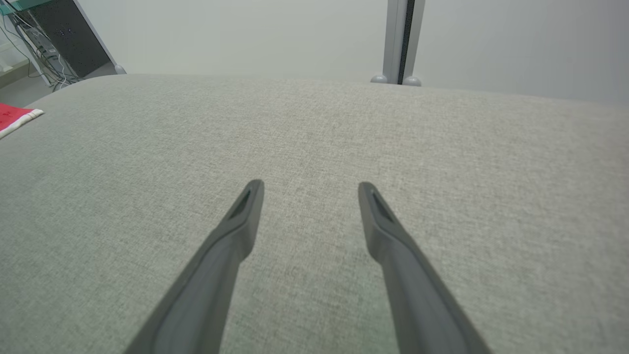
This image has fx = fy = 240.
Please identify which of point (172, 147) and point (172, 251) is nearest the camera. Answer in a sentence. The nearer one is point (172, 251).
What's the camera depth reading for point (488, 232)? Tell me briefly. Approximately 123 mm.
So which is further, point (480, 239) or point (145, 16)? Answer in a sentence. Point (145, 16) is further.
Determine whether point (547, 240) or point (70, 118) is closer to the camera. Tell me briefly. Point (547, 240).
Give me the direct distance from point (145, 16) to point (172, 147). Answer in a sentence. It's about 728 mm.
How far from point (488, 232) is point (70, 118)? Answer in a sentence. It comes to 455 mm.
